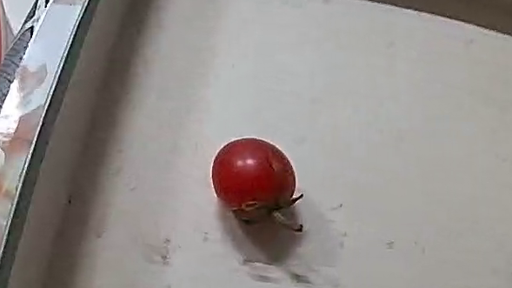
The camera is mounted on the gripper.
Without touching the camera, which way should the white tray located at [431, 244] be moved sideways so that it's centred horizontally in the frame?
A) right B) left
B
Which way along the image's horizontal axis does the red tomato located at [253, 172] need to go to meet the white tray located at [431, 244]? Pick left or right.
A) left B) right
B
Robot gripper fingers open to 0.044 meters: is the red tomato located at [253, 172] too wide to fit between them?
A) No B) Yes
A
which way does the white tray located at [431, 244] move in the image to get to the red tomato located at [253, 172], up or down?
A) down B) up
B
